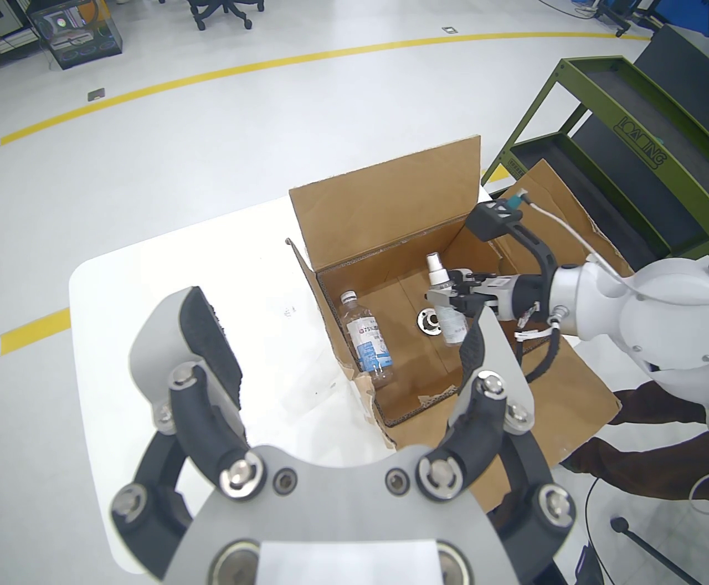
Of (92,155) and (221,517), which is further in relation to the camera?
(92,155)

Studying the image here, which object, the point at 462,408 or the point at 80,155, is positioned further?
the point at 80,155

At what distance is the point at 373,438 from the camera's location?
465 mm

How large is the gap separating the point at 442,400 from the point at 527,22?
13.761 feet

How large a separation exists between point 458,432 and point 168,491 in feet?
0.276

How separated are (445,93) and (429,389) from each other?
221.2 centimetres

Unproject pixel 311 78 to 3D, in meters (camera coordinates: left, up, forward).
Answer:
(0.234, 1.524, 1.785)

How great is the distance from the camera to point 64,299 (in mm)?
1080

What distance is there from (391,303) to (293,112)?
166.2 centimetres

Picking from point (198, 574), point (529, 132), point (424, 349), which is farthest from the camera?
point (529, 132)

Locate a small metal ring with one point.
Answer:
(428, 321)

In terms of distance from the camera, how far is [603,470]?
781mm

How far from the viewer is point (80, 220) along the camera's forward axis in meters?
1.228

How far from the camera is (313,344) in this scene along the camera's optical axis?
20.31 inches

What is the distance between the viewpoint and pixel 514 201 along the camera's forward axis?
28.4 cm

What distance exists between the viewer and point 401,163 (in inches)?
14.14

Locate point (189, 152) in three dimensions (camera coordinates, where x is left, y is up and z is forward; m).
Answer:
(0.872, 0.808, 1.442)

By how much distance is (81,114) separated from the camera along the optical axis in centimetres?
148.9
